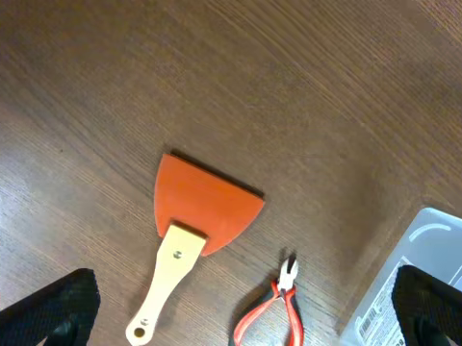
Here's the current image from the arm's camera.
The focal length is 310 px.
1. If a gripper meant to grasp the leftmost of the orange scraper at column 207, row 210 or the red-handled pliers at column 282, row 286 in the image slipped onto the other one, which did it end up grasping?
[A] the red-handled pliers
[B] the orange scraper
[A] the red-handled pliers
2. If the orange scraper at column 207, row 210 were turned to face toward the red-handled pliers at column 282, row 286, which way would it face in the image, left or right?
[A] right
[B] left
[A] right
